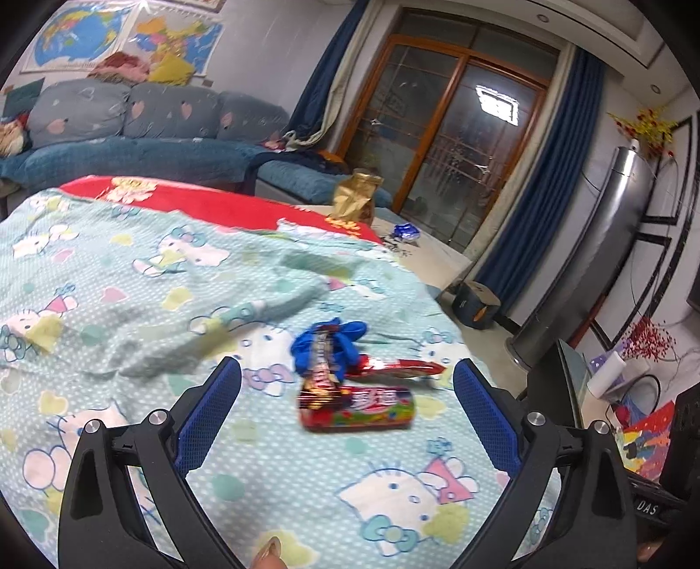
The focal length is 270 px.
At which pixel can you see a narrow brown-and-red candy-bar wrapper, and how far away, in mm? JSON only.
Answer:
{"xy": [321, 372], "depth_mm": 185}

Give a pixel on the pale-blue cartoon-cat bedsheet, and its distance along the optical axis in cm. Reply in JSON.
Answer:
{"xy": [131, 280], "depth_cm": 20.8}

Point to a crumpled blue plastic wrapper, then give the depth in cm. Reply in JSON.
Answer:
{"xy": [339, 344], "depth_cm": 22.9}

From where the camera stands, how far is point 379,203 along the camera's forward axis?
2.02 m

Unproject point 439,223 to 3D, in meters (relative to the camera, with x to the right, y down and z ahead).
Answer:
(0.841, -0.595, 2.344)

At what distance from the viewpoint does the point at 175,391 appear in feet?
0.50

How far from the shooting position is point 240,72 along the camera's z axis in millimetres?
2004

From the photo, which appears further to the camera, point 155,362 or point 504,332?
point 504,332

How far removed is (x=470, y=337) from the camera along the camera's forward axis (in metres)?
1.61

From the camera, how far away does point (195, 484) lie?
10.8cm

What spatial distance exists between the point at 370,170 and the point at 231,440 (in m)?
2.72

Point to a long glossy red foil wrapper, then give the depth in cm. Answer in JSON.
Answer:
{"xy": [398, 367], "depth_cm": 23.9}

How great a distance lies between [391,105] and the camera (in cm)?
218.4

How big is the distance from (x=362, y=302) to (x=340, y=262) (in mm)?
89

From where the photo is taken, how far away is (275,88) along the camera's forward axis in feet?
8.07

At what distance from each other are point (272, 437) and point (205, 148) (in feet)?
6.64

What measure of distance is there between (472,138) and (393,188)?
92.0cm

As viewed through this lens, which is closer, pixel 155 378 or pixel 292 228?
pixel 155 378

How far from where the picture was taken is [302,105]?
2176 millimetres

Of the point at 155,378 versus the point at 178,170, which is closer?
the point at 155,378

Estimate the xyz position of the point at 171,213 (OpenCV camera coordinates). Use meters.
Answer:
(-0.251, -0.106, 0.312)
